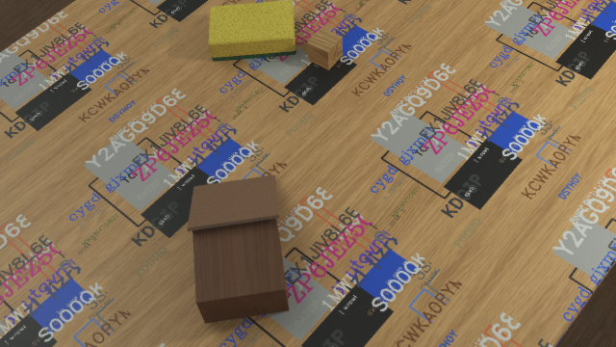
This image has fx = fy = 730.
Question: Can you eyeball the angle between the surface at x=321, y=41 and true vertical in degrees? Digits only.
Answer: 90

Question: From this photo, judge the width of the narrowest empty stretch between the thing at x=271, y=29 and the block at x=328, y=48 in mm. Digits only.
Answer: 21

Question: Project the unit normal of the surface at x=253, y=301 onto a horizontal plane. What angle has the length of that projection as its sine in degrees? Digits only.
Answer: 90

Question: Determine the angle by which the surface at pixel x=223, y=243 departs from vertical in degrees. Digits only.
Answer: 90

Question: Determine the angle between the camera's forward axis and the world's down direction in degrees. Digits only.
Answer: 35

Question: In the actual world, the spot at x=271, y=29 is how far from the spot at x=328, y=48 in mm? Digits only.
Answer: 85

